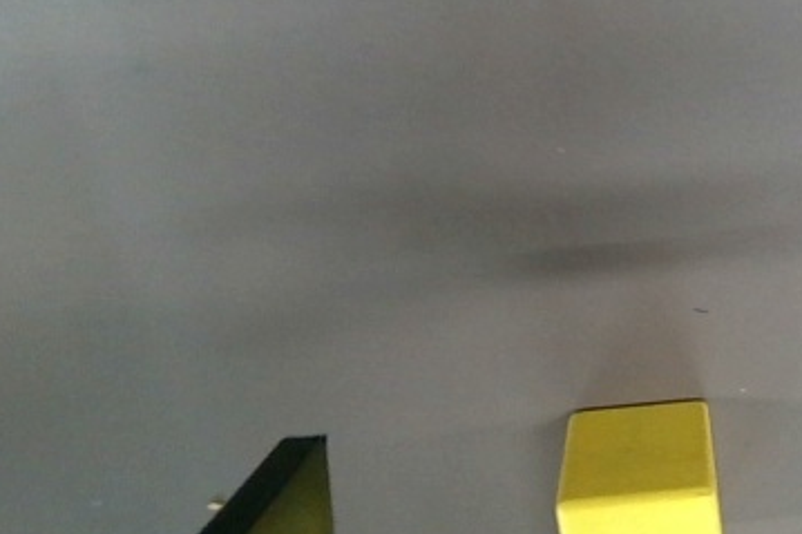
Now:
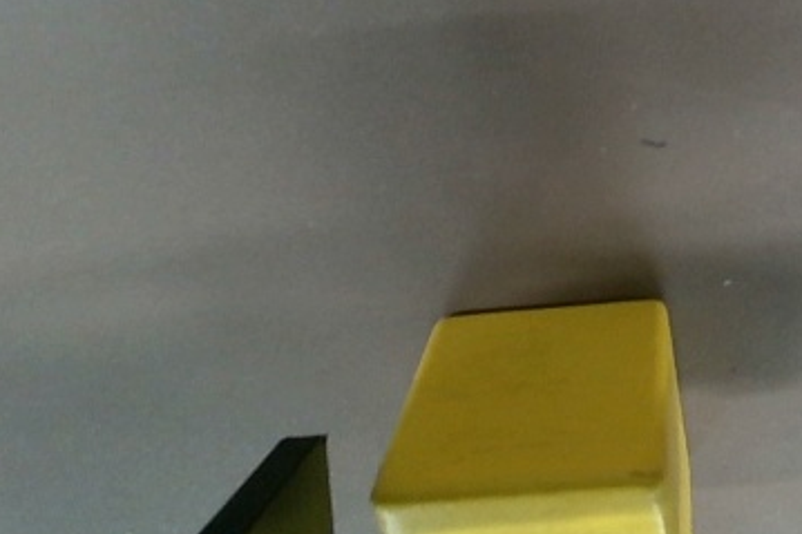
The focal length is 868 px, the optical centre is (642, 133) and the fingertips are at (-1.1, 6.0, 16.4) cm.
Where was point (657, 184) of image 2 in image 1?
[702, 334]
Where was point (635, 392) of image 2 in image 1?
[691, 445]
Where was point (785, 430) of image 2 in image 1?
[779, 482]
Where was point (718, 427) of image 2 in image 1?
[738, 480]
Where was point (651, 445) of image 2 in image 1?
[703, 472]
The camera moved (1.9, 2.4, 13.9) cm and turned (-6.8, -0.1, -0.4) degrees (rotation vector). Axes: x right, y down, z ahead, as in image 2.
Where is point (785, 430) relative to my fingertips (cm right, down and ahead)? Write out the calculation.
Match in image 1: (779, 482)
Lens distortion: small
With the camera's turn undone = (779, 482) rotated by (6.8, 0.1, 0.4) degrees = (773, 368)
Parallax in y = 368 - 430 = -62 px
Pixels from centre = 368 - 133 = 235 px
Depth = (focal length * move down - pixels from centre * move ahead) / parallax = (868 * 2.4 - 235 * 13.9) / (-62) = (2083.2 - 3266.5) / (-62) = -1183.3 / (-62) = 19.1 cm
Right of the camera = (x - centre x) * depth / focal length = (785 - 642) * 19.1 / 868 = 3.1 cm
Down from the camera = (y - centre y) * depth / focal length = (430 - 133) * 19.1 / 868 = 6.5 cm
Offset = (right, down, depth) - fingertips = (3.1, 6.5, 19.1) - (-1.1, 6.0, 16.4) = (4.2, 0.5, 2.7) cm
Would the fingertips close on that exact spot? no
